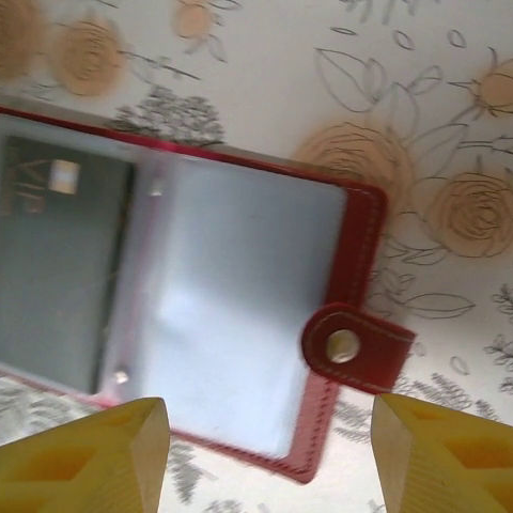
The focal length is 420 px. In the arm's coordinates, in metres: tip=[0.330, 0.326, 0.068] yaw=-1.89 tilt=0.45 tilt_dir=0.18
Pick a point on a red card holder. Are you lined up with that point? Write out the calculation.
Red card holder: pixel (384, 342)
Where the gripper would land: (302, 352)
Gap right in the image ≈ 0.026 m
Gap up in the image ≈ 0.010 m
Image right, in the arm's axes = (cos(yaw), sin(yaw)) = (cos(-1.89), sin(-1.89)) = (-0.314, -0.949)
Image up, in the arm's axes = (-sin(yaw), cos(yaw)) = (0.949, -0.314)
Move = gap right · image right + gap up · image up = 0.026 · (-0.314, -0.949) + 0.010 · (0.949, -0.314) = (0.001, -0.028) m
Target = tip + move = (0.330, 0.326) + (0.001, -0.028) = (0.331, 0.298) m
Distance to move = √(0.001² + (-0.028)²) = 0.028 m
Lined up (within 0.02 m)? 0.028 ≥ 0.02, so no
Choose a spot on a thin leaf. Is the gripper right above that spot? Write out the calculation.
Thin leaf: pixel (434, 305)
Where the gripper would land: (302, 352)
Gap right in the image ≈ 0.043 m
Gap up in the image ≈ 0.016 m
Image right, in the arm's axes = (cos(yaw), sin(yaw)) = (cos(-1.89), sin(-1.89)) = (-0.314, -0.949)
Image up, in the arm's axes = (-sin(yaw), cos(yaw)) = (0.949, -0.314)
Move = gap right · image right + gap up · image up = 0.043 · (-0.314, -0.949) + 0.016 · (0.949, -0.314) = (0.002, -0.046) m
Target = tip + move = (0.330, 0.326) + (0.002, -0.046) = (0.332, 0.280) m
Distance to move = √(0.002² + (-0.046)²) = 0.046 m
Lined up (within 0.02 m)? 0.046 ≥ 0.02, so no
